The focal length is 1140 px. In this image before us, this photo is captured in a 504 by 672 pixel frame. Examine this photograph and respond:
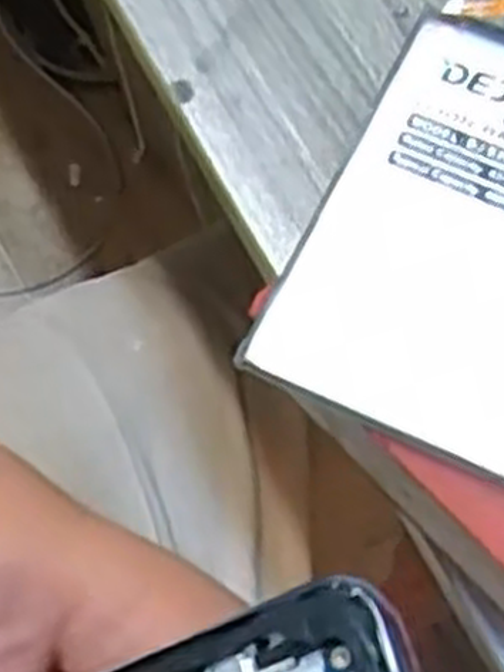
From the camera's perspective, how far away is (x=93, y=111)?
1.111m

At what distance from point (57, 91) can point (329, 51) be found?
89.4 centimetres

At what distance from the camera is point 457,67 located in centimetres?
19.3

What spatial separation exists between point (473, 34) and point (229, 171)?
6.8 cm

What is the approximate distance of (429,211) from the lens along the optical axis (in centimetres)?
18.7

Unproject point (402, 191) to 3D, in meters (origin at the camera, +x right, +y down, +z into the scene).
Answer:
(0.025, -0.024, 0.188)

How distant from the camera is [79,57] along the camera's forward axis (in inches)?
42.37

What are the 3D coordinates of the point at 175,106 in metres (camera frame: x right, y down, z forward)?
(-0.016, -0.050, 0.250)

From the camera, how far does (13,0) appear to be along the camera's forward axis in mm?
1053

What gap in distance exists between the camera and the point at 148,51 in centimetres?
25.2

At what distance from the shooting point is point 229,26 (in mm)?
254

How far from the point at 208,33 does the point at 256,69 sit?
0.013 m

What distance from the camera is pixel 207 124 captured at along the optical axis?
0.248 m

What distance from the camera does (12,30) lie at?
3.532 ft

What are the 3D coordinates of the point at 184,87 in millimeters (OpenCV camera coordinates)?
(-14, -54, 249)
